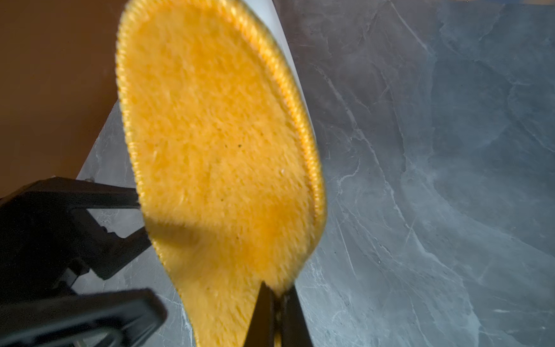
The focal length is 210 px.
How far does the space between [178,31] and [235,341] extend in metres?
0.125

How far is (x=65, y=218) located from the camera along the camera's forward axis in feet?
0.414

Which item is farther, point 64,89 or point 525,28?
point 64,89

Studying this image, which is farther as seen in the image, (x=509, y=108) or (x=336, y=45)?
(x=336, y=45)

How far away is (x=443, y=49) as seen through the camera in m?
0.270

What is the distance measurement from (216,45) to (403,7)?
1.190 ft

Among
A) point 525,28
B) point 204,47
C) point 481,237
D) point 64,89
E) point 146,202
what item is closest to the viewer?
point 204,47

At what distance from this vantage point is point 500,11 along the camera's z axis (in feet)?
0.839

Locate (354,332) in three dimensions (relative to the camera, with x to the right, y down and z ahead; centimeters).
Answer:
(8.7, 16.7, 24.4)

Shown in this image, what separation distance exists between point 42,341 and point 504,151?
361 mm

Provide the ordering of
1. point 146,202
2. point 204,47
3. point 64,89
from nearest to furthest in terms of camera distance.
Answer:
point 204,47
point 146,202
point 64,89

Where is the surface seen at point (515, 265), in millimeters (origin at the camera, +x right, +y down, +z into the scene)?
(230, 82, 207)

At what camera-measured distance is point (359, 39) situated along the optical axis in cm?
31.7

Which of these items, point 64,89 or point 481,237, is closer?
point 481,237

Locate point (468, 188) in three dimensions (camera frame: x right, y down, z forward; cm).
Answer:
(20.9, 1.5, 23.2)

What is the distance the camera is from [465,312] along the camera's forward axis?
0.213m

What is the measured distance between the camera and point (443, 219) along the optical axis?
235 millimetres

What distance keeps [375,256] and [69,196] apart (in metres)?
0.277

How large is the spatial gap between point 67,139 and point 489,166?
29.99 inches

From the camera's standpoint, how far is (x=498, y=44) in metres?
0.249

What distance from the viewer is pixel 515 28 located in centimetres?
24.6

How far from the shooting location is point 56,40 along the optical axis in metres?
0.431

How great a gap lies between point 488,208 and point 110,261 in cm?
34.1
